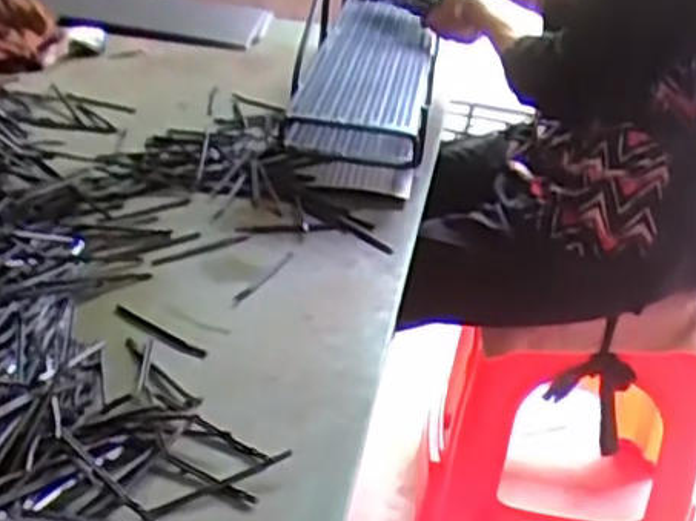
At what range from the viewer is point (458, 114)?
2.56 m

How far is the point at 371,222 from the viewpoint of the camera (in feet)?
3.22

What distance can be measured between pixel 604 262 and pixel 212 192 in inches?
18.74

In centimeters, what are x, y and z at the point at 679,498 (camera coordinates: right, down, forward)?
(45.9, 32.9, 124.3)

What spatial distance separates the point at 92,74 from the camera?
1.40 metres

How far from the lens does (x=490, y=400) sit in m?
1.23

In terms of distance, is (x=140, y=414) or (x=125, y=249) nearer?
(x=140, y=414)

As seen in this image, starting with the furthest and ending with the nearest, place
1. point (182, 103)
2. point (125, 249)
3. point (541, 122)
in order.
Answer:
point (182, 103), point (541, 122), point (125, 249)

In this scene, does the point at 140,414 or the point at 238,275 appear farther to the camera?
the point at 238,275

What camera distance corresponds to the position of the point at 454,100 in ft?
8.15

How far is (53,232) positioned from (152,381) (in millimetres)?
264

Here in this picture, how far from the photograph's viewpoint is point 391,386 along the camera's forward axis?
148.2 cm

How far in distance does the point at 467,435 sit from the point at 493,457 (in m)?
0.05

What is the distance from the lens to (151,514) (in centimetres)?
58.0

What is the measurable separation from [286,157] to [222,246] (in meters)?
0.16

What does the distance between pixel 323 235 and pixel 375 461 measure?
0.69m

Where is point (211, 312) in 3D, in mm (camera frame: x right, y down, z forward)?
(-120, 46, 803)

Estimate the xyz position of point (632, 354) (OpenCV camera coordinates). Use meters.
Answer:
(0.349, 0.115, 1.103)

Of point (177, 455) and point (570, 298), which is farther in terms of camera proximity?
point (570, 298)

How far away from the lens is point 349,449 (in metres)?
0.64

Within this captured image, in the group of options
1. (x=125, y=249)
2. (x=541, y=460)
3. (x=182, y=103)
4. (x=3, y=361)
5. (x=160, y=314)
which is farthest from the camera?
(x=541, y=460)

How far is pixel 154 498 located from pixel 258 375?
0.14 metres

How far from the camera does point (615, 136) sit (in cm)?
102.8
